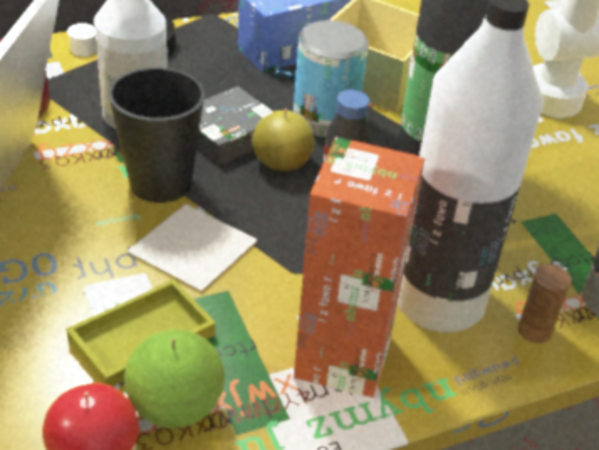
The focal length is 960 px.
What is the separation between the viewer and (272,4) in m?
1.140

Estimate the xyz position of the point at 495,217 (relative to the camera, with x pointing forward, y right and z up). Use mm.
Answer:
(786, 162, 6)

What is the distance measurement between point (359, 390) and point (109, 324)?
0.733 ft

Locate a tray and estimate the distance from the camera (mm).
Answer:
(131,324), 852 mm

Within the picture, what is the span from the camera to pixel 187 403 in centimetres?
73.6

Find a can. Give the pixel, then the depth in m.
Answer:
(328, 69), 1.016 m

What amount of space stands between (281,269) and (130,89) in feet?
0.750

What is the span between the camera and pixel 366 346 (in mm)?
770

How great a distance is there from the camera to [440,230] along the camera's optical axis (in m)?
0.798

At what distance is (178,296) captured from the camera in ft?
2.870

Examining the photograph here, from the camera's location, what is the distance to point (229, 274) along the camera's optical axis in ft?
2.986

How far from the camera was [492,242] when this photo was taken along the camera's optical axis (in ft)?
2.648

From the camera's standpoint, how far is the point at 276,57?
3.825ft

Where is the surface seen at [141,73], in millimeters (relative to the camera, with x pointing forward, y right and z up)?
(958, -151, 146)
